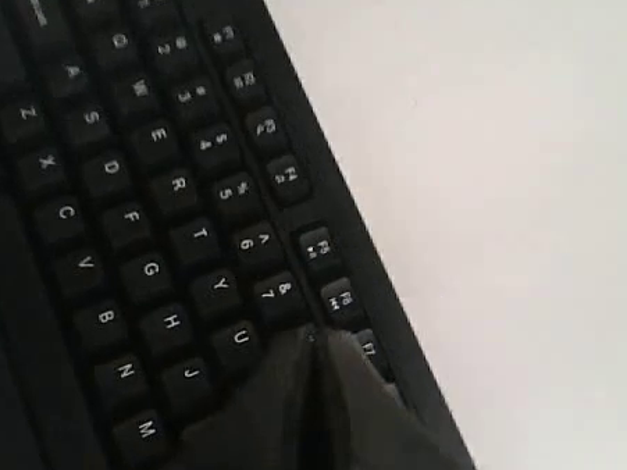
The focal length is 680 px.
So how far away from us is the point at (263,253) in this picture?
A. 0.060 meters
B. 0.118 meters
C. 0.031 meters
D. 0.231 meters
D
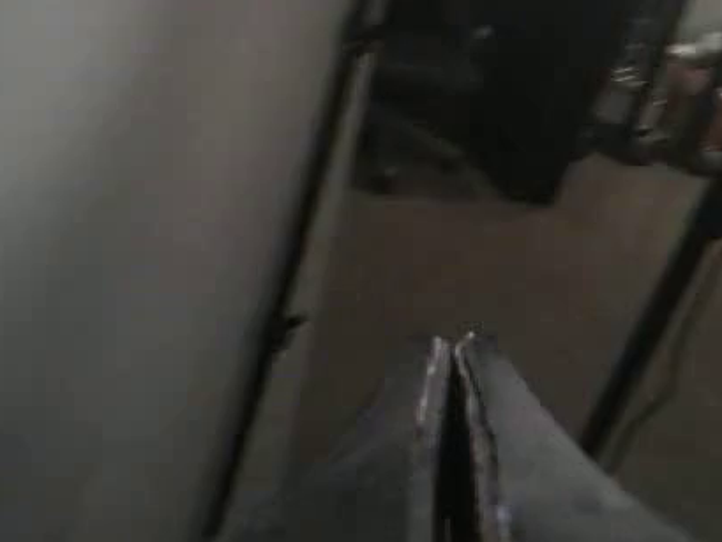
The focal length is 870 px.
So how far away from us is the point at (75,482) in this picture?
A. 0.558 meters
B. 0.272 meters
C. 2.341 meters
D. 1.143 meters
D
